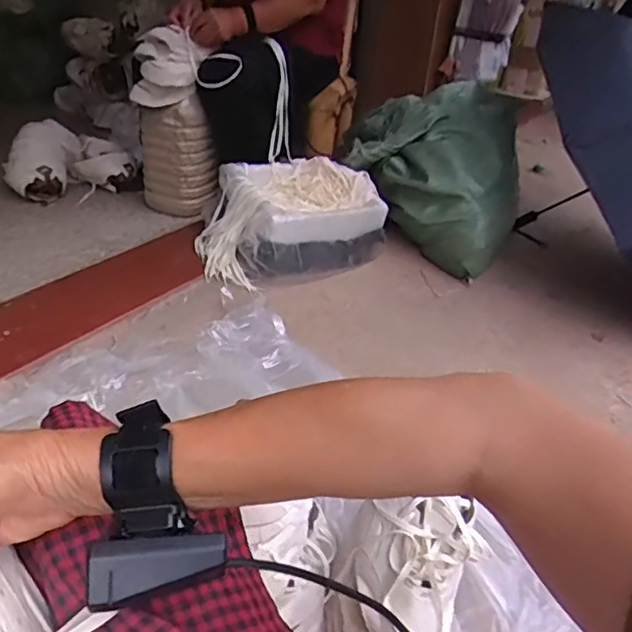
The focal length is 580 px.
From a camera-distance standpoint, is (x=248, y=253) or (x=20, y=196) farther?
(x=20, y=196)

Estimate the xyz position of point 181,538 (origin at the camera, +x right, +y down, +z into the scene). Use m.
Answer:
(-0.069, 0.114, 0.300)

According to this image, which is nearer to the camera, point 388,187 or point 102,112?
point 388,187

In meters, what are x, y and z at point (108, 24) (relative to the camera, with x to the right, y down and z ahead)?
(-0.750, -1.053, 2.107)

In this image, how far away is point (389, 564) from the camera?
68.3 cm

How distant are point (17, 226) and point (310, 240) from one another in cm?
71.7

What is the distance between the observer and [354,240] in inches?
54.31

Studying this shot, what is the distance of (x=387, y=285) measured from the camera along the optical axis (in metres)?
1.417

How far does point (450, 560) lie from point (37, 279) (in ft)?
3.241

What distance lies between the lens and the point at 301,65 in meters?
1.403

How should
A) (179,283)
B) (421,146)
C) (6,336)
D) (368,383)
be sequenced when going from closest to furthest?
1. (368,383)
2. (6,336)
3. (179,283)
4. (421,146)

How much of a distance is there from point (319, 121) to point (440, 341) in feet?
2.161

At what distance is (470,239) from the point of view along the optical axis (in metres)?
1.418

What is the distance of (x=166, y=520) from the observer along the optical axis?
0.301 metres

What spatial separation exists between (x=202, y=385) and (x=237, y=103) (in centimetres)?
69.8

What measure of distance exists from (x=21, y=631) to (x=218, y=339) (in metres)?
0.794

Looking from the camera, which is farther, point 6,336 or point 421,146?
point 421,146

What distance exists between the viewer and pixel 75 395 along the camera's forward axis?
959 mm

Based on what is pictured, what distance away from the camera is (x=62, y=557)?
0.345 m

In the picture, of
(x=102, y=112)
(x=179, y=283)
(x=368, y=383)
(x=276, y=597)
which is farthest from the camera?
(x=102, y=112)

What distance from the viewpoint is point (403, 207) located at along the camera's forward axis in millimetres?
1504

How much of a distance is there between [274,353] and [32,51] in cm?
178.1

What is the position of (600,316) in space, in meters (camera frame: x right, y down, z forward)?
(0.753, 0.001, 1.541)
